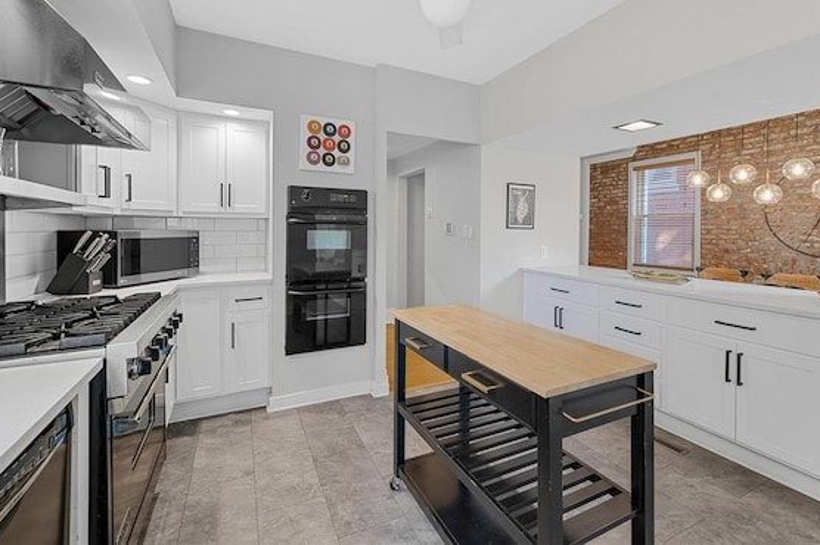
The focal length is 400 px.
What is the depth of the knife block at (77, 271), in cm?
224.8
